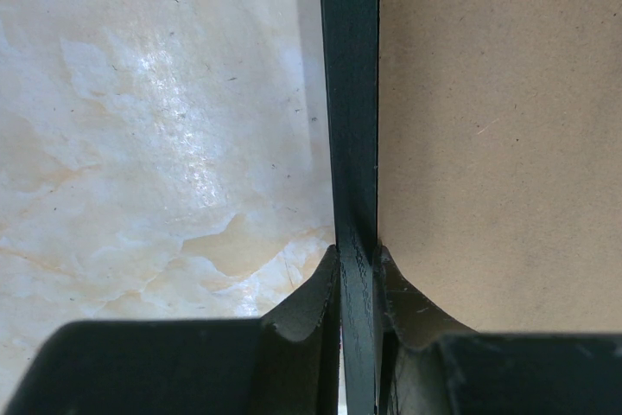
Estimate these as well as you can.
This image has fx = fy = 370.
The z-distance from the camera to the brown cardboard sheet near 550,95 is 12.4 cm.
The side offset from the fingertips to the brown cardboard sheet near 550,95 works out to 6.4 cm right.
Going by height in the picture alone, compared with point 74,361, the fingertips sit higher.
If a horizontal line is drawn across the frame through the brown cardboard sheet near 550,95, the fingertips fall below it.
